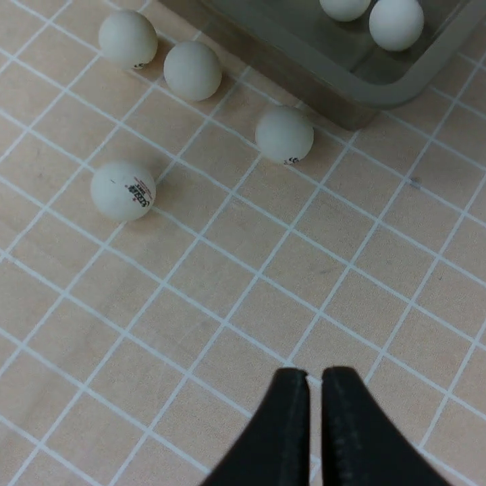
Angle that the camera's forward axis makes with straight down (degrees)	21
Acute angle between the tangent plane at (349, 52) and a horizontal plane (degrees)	0
